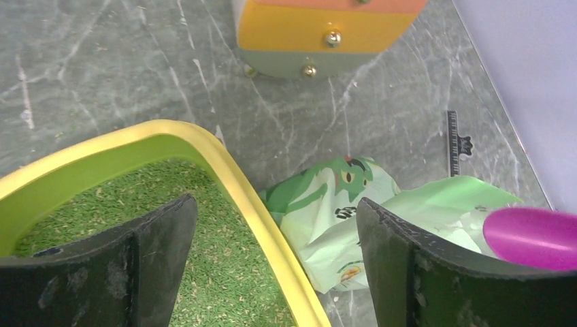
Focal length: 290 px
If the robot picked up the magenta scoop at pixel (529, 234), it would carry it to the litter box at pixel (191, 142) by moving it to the left in the frame.
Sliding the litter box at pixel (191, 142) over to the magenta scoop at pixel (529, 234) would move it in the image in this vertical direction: down.
